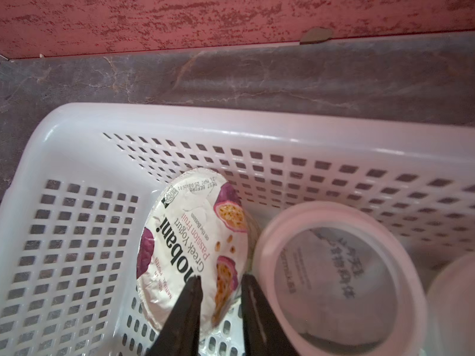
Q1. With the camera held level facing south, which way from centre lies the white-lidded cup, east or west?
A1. west

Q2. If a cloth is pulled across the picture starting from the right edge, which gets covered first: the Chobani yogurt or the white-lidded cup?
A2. the white-lidded cup

